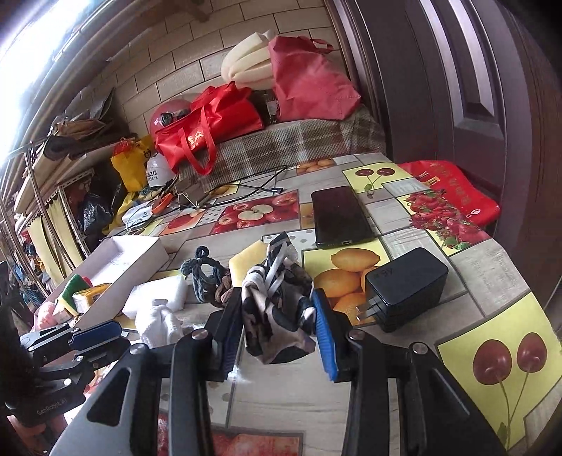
**Estimate the camera's range to the spot at pixel (121, 291). Give it in m.**
0.246 metres

**Using depth, how far is the spot at pixel (180, 261) from the spot at pixel (246, 98) in m?**
0.613 metres

**Compare the depth of the spot at pixel (102, 166) and the spot at pixel (180, 261). Which is farther?**
the spot at pixel (102, 166)

**what depth is the spot at pixel (137, 188) at
Give it in m.**
0.869 metres

